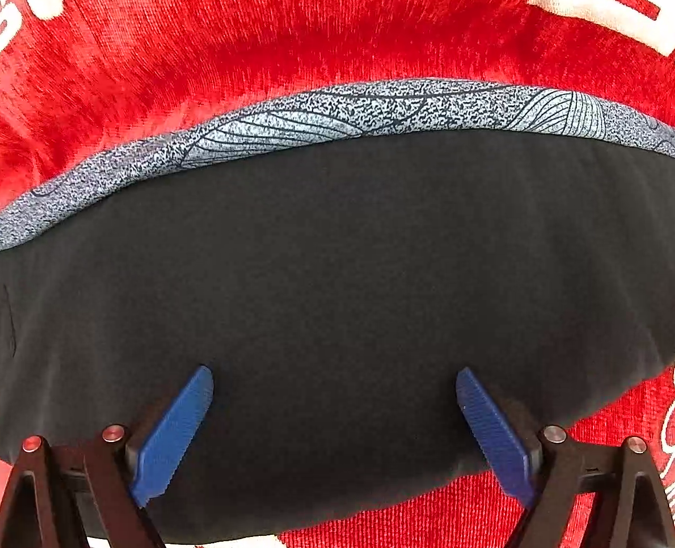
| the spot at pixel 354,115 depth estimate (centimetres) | 14 |
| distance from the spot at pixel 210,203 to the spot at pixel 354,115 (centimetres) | 8 |
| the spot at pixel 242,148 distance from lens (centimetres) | 15 |
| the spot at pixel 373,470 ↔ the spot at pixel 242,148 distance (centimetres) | 15 |
